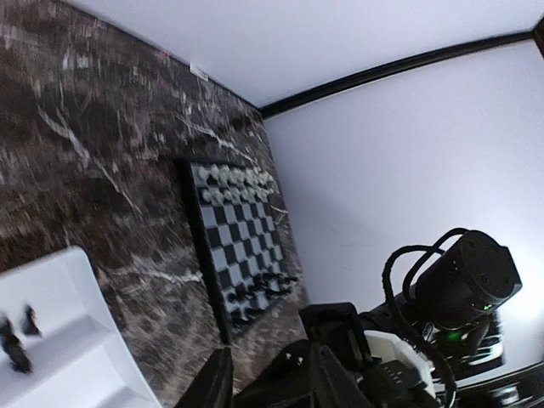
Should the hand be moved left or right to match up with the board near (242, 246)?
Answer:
left
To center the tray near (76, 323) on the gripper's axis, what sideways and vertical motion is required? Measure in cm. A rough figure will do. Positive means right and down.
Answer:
(-17, 9)
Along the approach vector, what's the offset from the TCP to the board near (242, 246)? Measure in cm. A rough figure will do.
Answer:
36
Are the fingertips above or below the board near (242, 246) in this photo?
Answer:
below
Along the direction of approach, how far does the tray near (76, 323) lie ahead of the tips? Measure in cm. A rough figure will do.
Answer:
8
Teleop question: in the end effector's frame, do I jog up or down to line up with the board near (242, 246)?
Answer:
down
